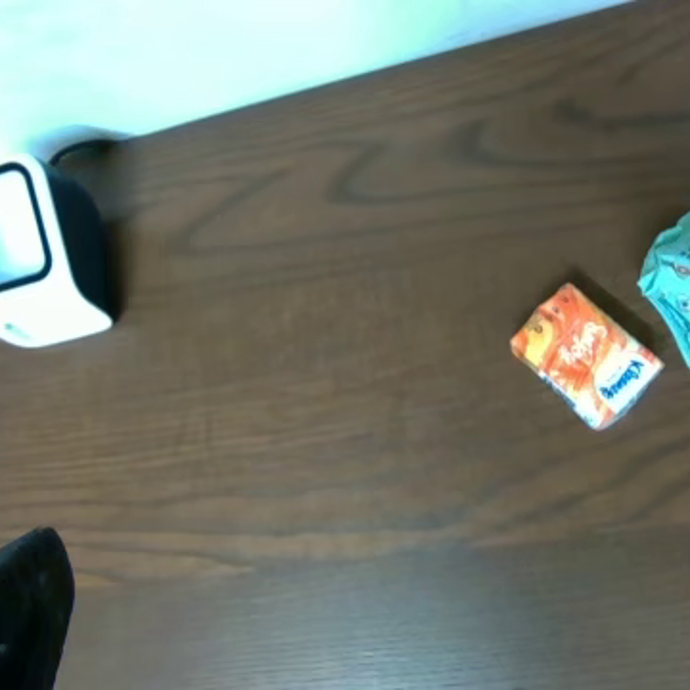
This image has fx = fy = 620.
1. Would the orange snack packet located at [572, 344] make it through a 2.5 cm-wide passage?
no
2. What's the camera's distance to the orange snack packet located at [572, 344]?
36.3 cm
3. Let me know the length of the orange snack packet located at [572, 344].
7.6 cm
